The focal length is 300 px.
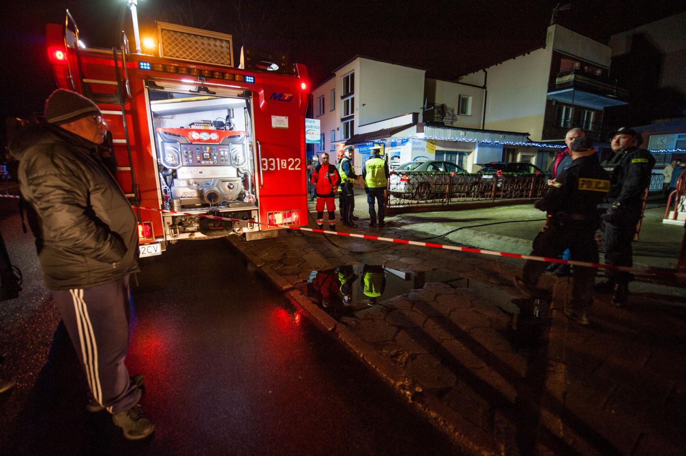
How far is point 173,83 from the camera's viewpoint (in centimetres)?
418

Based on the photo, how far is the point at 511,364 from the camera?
2.58 m

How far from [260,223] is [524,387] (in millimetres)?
4150

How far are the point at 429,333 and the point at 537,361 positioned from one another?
94 centimetres

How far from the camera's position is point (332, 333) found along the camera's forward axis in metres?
3.10

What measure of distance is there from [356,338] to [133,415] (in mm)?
1811

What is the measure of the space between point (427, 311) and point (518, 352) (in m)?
0.99

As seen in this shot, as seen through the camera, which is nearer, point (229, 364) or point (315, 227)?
point (229, 364)

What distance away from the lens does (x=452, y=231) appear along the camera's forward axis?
279 inches

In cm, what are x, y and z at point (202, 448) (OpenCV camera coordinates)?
(-88, 137, 184)

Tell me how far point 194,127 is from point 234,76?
205 centimetres

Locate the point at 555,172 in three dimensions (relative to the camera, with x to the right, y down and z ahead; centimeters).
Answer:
(348, -91, 485)

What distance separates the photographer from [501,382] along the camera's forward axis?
2.35 metres

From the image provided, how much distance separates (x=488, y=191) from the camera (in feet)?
43.6

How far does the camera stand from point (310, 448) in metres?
1.84

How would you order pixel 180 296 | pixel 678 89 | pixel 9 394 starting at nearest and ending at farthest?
pixel 9 394
pixel 180 296
pixel 678 89

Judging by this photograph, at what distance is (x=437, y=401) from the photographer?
2.15 m

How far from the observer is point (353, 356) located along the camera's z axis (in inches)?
107

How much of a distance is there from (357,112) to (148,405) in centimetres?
2360

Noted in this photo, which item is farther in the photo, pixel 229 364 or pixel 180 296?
pixel 180 296

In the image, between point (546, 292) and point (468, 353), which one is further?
point (546, 292)

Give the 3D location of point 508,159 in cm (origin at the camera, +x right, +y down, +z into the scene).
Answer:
(1257, -522, 2242)

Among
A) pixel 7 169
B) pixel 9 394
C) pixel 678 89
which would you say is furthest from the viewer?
pixel 678 89
